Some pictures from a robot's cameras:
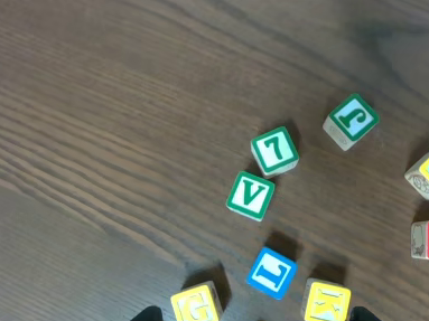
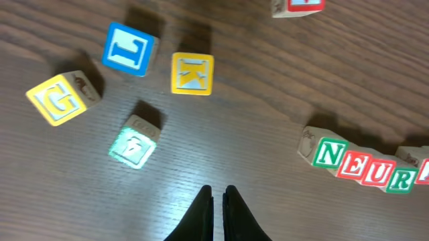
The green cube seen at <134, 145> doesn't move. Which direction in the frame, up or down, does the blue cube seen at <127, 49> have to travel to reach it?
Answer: down
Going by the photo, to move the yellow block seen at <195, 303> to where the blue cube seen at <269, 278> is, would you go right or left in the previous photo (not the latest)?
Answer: right
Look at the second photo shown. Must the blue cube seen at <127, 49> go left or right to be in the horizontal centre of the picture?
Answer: right
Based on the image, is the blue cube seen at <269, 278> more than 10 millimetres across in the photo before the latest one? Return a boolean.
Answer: True
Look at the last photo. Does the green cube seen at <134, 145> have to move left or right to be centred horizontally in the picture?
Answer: right
